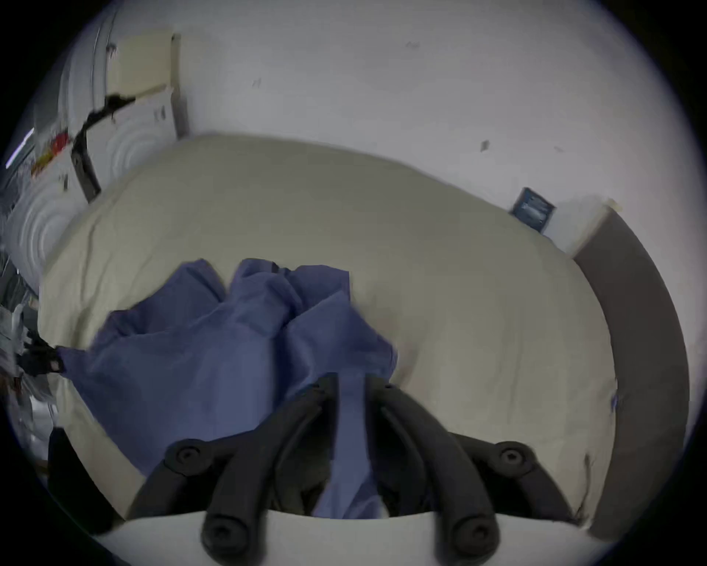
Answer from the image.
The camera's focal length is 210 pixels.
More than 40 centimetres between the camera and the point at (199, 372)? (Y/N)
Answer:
N
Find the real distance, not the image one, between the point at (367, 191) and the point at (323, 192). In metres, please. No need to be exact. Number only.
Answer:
0.11
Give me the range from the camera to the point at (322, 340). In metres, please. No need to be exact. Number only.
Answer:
0.19
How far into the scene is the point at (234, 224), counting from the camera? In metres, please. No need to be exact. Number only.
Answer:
0.34
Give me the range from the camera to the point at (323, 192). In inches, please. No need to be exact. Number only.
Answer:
18
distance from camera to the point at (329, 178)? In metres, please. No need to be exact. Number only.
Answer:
0.50
